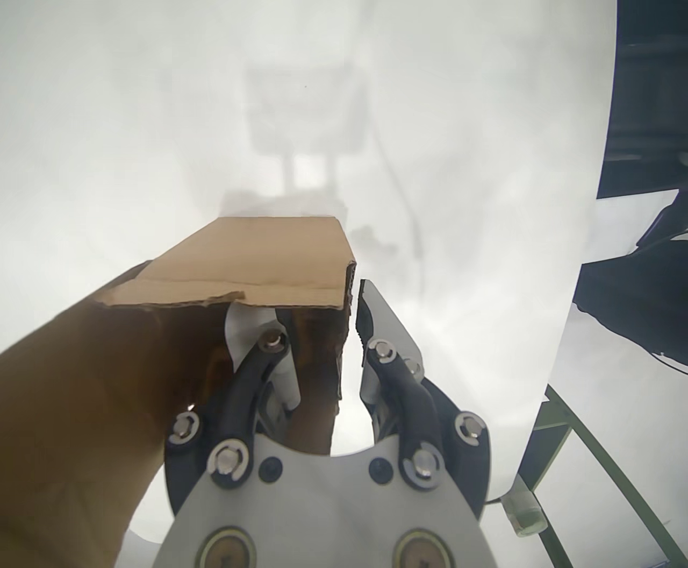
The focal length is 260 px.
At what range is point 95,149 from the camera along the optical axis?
0.145 meters

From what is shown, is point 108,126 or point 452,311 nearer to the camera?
point 108,126

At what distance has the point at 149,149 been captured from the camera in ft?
0.487

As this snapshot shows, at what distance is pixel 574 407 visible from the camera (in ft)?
3.824

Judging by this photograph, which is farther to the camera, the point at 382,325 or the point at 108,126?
the point at 108,126

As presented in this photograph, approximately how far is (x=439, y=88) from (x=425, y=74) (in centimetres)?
1.2

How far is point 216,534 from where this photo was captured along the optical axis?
0.047 m

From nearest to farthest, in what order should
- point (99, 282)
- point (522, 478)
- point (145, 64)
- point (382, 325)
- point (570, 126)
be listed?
point (382, 325) < point (145, 64) < point (570, 126) < point (99, 282) < point (522, 478)

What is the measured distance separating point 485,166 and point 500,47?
6.5 centimetres

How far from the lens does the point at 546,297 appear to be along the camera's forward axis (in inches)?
8.31

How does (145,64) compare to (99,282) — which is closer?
(145,64)

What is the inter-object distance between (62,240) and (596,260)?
78.7 cm

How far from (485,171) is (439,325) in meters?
0.121

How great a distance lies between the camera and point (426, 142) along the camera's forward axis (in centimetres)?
15.6

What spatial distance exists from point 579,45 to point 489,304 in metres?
0.179

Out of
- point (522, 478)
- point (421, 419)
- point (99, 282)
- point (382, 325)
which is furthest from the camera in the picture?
point (522, 478)

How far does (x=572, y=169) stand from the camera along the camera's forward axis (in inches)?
6.56

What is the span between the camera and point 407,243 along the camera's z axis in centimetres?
18.5

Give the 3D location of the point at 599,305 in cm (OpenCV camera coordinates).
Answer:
(78.5, 5.0, 69.5)

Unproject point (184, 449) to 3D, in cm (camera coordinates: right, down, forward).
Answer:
(-3.7, 4.1, 6.4)

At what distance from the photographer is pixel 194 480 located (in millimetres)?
59

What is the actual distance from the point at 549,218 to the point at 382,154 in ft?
0.445

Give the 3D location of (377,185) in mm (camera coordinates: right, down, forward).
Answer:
(31, -67, 167)
